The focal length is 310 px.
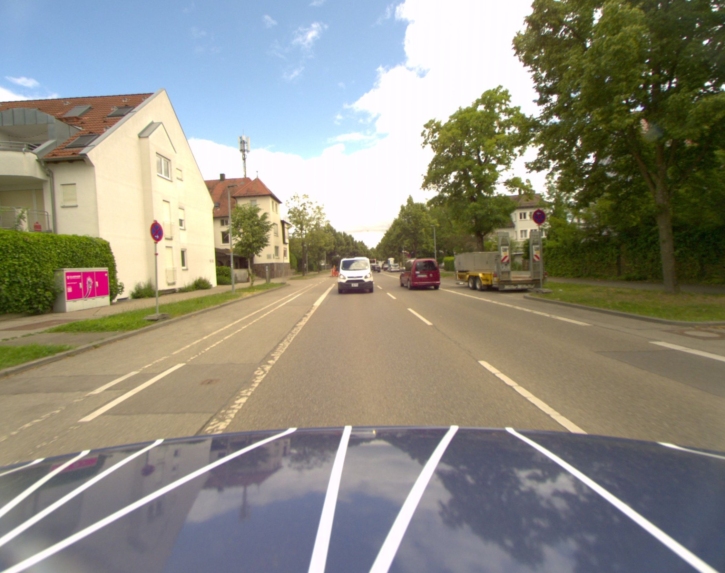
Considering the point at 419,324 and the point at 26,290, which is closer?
the point at 419,324

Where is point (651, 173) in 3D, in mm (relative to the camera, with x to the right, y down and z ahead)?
(8698, -3414, 9712)

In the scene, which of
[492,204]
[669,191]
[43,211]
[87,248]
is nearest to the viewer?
[669,191]

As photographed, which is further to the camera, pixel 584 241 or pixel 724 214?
pixel 584 241

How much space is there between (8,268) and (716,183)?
22287mm

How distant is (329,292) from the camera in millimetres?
19624

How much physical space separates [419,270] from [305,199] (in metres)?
30.3

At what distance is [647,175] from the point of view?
10.0m

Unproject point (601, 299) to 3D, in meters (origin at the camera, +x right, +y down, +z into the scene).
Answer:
(8.43, 0.44, 11.56)

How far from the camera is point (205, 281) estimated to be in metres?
22.2

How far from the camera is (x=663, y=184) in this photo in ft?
31.8

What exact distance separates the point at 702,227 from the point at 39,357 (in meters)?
20.3

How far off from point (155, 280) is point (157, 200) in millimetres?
4484

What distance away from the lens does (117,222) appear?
14.6m

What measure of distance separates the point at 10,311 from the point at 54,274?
179 centimetres

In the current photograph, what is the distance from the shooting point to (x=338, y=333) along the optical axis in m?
7.86

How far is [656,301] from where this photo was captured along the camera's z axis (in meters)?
9.97

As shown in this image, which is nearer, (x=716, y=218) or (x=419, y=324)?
(x=419, y=324)

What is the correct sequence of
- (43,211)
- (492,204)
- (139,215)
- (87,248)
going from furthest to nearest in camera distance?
(492,204), (139,215), (43,211), (87,248)

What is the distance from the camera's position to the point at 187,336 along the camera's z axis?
795cm

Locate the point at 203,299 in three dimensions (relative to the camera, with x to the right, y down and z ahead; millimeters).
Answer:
(-7695, 616, 14895)

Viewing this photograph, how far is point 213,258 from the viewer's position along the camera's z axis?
24.5 meters

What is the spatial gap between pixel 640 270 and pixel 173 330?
19.5 m
